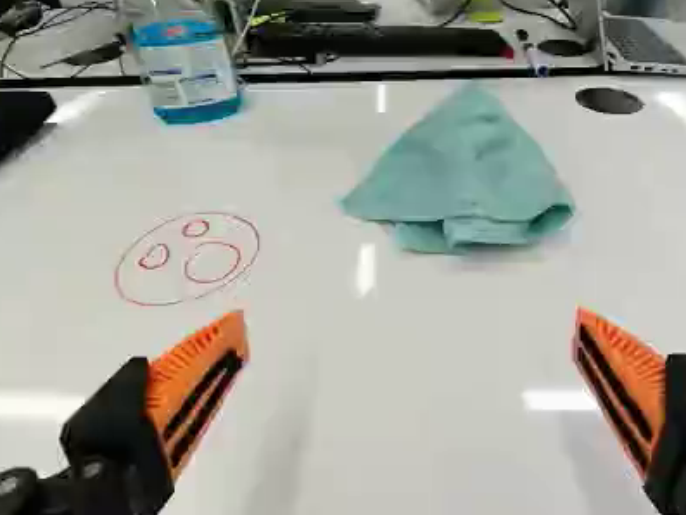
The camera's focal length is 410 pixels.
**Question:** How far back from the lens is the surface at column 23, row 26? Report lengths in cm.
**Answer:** Approx. 76.0 cm.

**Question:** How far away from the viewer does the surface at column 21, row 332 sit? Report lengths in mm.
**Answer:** Approx. 326 mm.

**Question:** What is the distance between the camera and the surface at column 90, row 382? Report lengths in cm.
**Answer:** Approx. 28.5 cm.

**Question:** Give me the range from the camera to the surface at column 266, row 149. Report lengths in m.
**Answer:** Approx. 0.496 m.

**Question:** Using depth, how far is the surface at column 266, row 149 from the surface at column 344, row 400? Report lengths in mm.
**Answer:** Approx. 336 mm.

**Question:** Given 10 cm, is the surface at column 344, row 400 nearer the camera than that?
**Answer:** No.

